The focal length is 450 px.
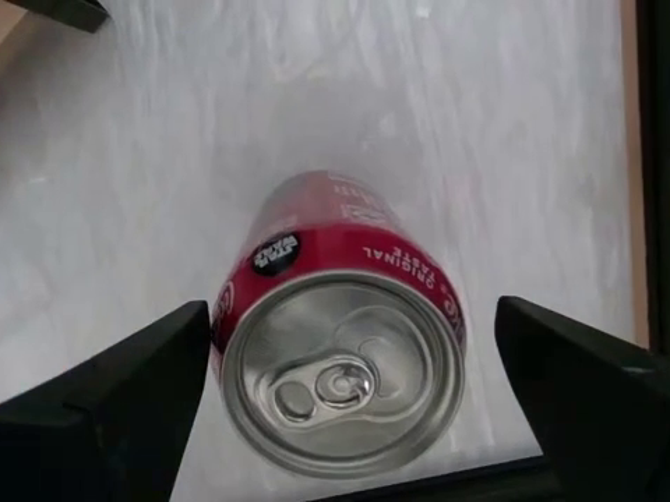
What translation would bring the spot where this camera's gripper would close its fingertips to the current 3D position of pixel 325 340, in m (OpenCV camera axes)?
(-0.006, 0.001, -0.011)

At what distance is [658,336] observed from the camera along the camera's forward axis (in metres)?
0.234

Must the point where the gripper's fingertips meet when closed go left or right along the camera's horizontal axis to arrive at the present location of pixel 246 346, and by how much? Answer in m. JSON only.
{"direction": "left", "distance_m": 0.023}

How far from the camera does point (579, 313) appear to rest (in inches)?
9.22

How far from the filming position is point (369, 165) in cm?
20.7

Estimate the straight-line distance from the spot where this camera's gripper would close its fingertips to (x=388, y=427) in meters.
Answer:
0.024

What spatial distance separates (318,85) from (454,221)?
0.088m

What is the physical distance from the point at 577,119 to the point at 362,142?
96 mm

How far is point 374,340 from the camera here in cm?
9.9

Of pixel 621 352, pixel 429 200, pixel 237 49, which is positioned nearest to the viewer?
pixel 621 352

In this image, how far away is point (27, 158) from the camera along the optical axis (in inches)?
7.70

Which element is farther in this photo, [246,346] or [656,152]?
[656,152]

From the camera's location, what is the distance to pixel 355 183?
0.195 meters

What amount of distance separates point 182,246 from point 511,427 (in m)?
0.199

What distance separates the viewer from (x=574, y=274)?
0.748ft

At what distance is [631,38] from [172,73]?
197 millimetres

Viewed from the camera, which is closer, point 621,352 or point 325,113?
point 621,352

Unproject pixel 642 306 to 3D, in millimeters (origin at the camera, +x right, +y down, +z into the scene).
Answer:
(153, 28, 234)

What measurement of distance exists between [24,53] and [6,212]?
72 millimetres

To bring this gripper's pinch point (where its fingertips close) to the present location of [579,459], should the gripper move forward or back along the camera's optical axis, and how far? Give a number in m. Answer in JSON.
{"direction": "back", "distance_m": 0.028}

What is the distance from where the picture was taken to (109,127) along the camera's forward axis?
0.195 m

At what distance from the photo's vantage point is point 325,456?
0.106m

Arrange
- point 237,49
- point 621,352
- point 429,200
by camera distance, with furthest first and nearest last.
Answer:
1. point 429,200
2. point 237,49
3. point 621,352

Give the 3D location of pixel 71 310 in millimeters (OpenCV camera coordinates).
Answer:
(-131, 30, 216)

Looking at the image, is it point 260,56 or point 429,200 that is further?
point 429,200

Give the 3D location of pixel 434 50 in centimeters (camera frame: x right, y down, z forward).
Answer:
(4.2, -8.5, 19.6)

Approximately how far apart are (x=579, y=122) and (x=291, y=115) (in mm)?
129
